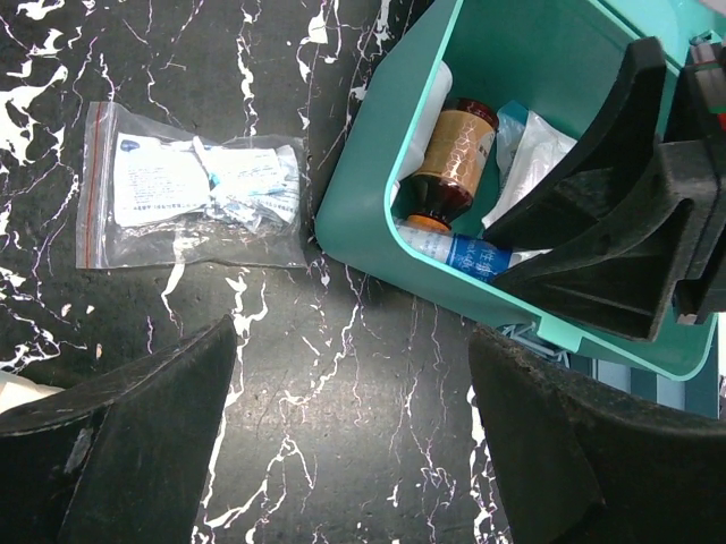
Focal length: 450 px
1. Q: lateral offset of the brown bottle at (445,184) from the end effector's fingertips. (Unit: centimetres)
Right by 5.7 cm
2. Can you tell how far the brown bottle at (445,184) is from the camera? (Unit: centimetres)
Around 27.8 cm
